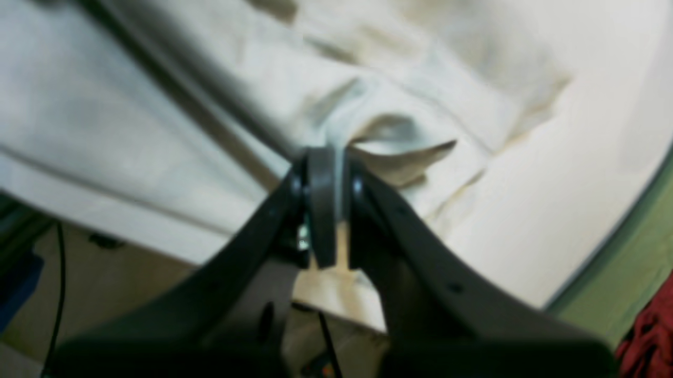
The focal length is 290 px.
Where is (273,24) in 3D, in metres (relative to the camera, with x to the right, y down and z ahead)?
(-0.027, -0.069, 0.121)

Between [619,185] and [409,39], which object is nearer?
[409,39]

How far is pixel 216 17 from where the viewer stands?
11.4 centimetres

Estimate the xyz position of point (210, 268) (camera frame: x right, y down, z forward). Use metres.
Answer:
(-0.028, 0.017, 0.064)

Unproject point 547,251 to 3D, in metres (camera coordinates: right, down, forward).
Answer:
(0.175, 0.051, 0.238)

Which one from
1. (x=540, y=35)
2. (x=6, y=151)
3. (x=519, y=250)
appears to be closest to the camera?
(x=6, y=151)

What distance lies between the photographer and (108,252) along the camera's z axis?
2.726ft

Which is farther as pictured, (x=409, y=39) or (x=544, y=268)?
(x=544, y=268)

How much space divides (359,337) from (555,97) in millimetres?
1300

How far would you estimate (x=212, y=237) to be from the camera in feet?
0.489

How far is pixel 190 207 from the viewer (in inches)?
5.48

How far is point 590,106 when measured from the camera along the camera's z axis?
0.196 m

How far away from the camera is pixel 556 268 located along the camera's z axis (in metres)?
0.250

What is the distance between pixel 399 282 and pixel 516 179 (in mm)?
170

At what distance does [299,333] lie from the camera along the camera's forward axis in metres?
1.157

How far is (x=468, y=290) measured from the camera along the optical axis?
0.186 ft

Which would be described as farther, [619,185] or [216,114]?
[619,185]

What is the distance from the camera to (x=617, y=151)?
0.721 feet

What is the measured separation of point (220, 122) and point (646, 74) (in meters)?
0.287

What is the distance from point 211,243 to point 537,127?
8.38 inches

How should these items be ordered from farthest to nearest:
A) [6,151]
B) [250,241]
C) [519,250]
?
[519,250] → [6,151] → [250,241]

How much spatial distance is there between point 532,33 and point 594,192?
0.148 m

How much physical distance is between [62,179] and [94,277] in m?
0.975
